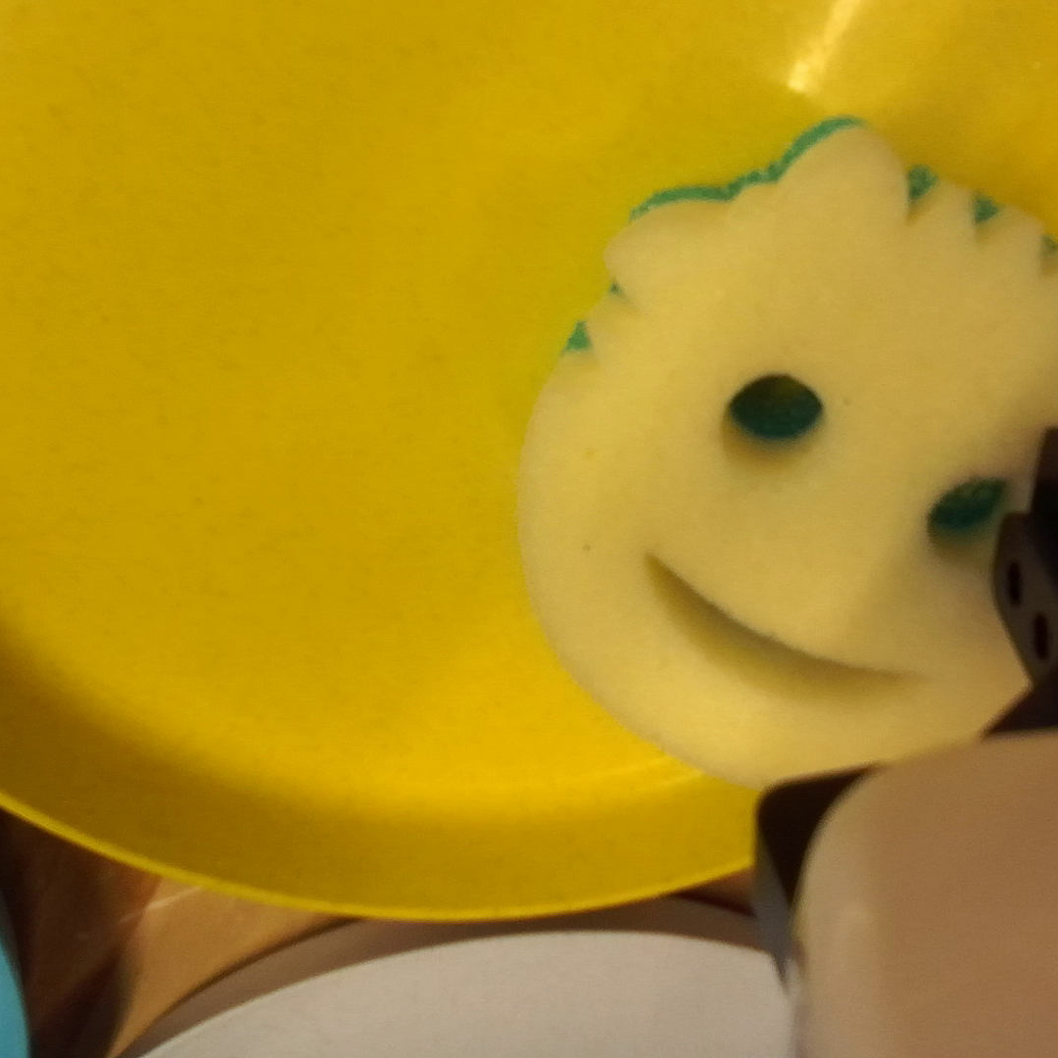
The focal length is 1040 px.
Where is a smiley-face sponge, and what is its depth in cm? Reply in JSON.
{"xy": [771, 521], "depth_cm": 15.6}
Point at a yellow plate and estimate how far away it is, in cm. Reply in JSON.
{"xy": [183, 392], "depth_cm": 17.4}
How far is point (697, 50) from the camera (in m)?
0.16
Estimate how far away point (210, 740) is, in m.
0.21
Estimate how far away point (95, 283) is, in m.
0.16
